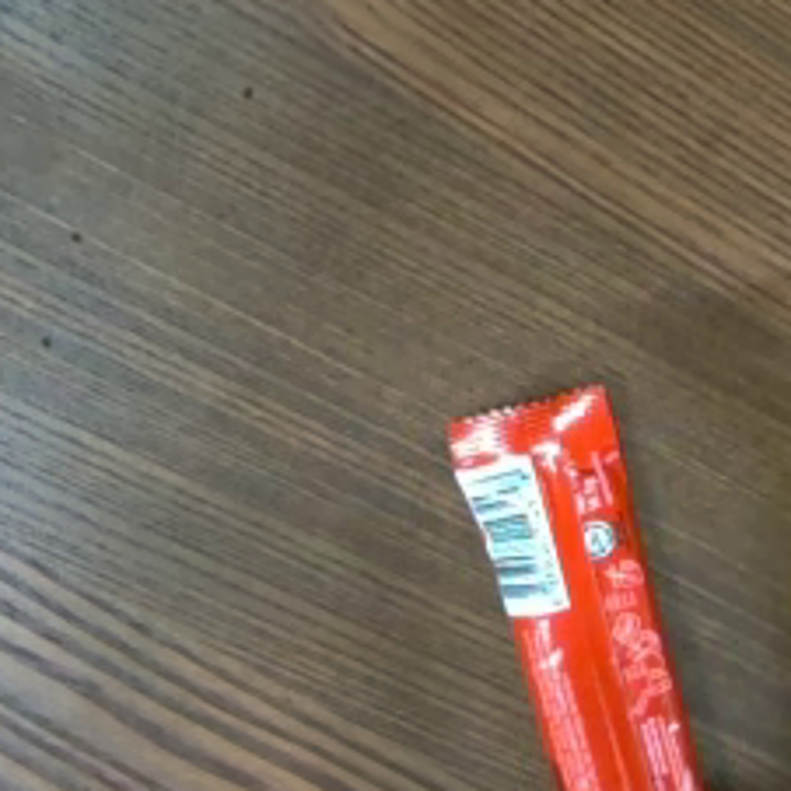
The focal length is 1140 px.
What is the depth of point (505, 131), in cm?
24.2
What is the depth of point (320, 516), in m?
0.239
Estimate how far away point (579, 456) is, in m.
0.242
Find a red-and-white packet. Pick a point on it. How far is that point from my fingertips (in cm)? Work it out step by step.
Where the fingertips would meet: at (507, 669), depth ≈ 9.5 cm
Red-and-white packet: at (533, 453), depth ≈ 24.1 cm
Ahead = object depth - fingertip depth = 24.1 - 9.5 = 14.6 cm
Right of the fingertips ≈ 0.4 cm
Down from the fingertips ≈ 0.6 cm
Distance = sqrt(ahead^2 + right^2 + down^2) = sqrt(14.6^2 + 0.4^2 + 0.6^2) = 14.6 cm
